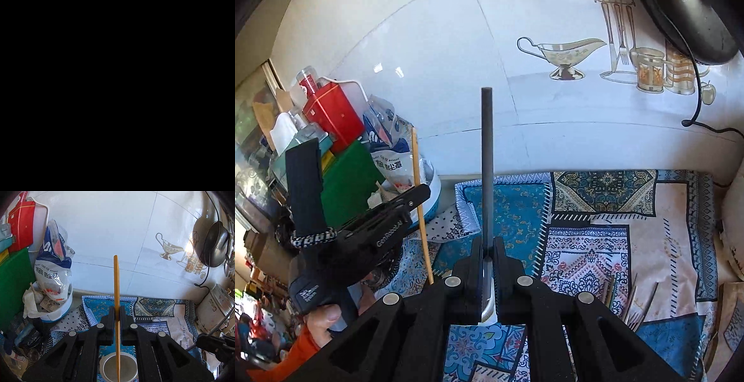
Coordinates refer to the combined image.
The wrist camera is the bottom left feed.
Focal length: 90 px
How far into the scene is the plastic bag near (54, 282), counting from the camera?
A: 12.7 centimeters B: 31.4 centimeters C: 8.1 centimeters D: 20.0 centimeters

D: 20.0 centimeters

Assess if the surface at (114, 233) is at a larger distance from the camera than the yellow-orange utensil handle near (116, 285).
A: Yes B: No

A: Yes

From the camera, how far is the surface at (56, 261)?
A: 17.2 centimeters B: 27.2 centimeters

A: 17.2 centimeters

